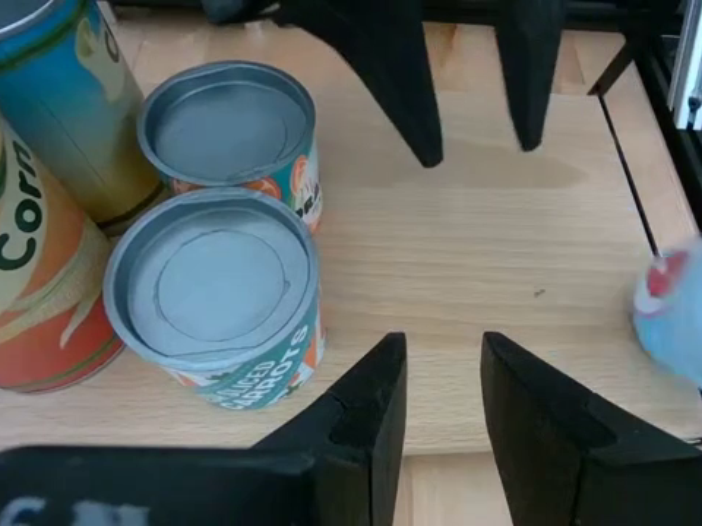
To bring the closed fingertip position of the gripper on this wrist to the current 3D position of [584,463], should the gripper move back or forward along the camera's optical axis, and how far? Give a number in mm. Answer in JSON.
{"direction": "back", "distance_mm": 53}

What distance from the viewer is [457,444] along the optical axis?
7.11 inches

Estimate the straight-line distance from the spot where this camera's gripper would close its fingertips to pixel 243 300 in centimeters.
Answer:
7.3

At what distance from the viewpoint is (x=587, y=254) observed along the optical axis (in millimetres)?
220

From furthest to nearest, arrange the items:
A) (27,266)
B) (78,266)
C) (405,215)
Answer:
(405,215) > (78,266) > (27,266)

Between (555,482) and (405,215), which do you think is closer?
(555,482)

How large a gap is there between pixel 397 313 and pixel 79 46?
150 mm

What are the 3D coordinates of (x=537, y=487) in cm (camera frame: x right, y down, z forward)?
(2.9, 3.5, 7.0)

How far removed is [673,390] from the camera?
0.19 m

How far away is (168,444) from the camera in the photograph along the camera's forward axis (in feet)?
0.61

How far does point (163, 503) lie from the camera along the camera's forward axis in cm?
3.8

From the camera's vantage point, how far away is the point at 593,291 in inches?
8.29

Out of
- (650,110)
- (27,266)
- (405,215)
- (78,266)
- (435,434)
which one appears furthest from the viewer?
(650,110)

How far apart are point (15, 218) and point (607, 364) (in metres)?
0.22

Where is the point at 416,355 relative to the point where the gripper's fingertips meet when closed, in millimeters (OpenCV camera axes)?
(7, 19, 90)

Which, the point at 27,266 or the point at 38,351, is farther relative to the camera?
the point at 38,351

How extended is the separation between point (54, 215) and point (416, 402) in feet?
0.46

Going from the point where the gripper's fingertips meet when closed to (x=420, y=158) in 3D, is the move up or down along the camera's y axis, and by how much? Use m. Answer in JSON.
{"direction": "up", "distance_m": 0.062}

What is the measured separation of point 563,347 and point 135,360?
0.18 m

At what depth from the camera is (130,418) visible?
0.19 m

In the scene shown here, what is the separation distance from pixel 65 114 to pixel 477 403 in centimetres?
18.4

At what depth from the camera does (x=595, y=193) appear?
0.24m

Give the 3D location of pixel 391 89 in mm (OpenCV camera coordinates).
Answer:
(15, -65, 177)

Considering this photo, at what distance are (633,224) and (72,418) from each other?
0.868 ft

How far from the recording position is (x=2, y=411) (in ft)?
0.62

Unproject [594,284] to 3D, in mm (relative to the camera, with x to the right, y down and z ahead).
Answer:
(115, 10, 212)

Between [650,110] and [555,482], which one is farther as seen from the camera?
[650,110]
